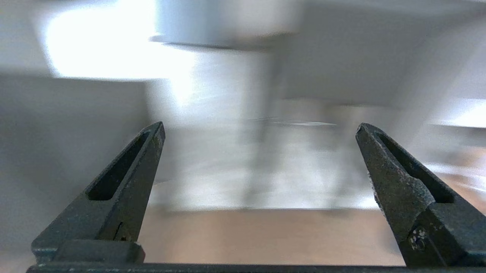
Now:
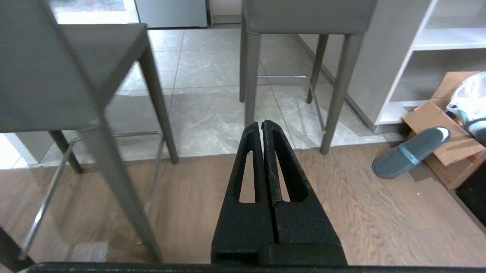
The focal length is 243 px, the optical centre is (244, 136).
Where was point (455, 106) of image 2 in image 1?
out of view
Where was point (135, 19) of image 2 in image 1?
[159, 33]
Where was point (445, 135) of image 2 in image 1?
out of view
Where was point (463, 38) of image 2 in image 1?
out of view
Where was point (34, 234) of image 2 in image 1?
out of view
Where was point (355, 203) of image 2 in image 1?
out of view
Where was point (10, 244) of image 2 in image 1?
out of view
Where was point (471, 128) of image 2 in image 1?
out of view
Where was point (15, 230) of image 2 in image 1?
out of view
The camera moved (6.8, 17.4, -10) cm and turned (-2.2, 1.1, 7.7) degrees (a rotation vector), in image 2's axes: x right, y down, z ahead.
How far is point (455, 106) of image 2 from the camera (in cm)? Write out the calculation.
Match in image 1: out of view, so can't triangulate
Depth by eye: about 90.8 cm
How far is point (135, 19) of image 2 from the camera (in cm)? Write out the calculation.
Match in image 1: (159, 33)
Lens distortion: small
Corrected for the turn = (159, 33) rotated by (2.2, -1.1, -7.7) degrees = (138, 34)
Disparity in y = 34 - 19 = 15 px
Pixels from centre = 34 - 136 = -102 px
Depth = (focal length * move down - pixels from centre * move ahead) / disparity = (243 * 17.4 - (-102) * (-10)) / 15 = (4228.2 - 1020) / 15 = 3208.2 / 15 = 213.9 cm
